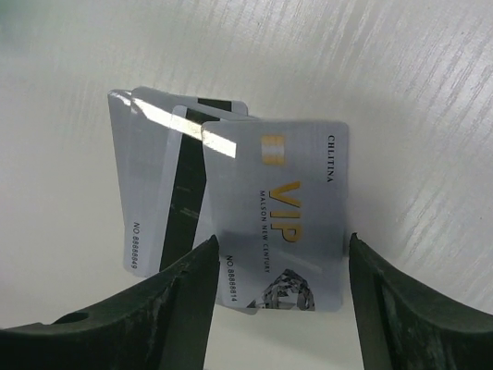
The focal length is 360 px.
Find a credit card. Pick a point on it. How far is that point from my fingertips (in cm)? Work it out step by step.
Where the fingertips would meet: at (282, 248), depth: about 14.9 cm
Credit card: at (277, 174), depth: about 14.1 cm
Forward = object depth - fingertip depth = 14.1 - 14.9 = -0.8 cm
Right of the fingertips: about -0.2 cm
Down from the fingertips: about -3.0 cm
Distance = sqrt(forward^2 + right^2 + down^2) = sqrt((-0.8)^2 + (-0.2)^2 + (-3.0)^2) = 3.1 cm
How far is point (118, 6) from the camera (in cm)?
12.4
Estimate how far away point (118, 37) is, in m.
0.128
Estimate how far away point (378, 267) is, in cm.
10.9
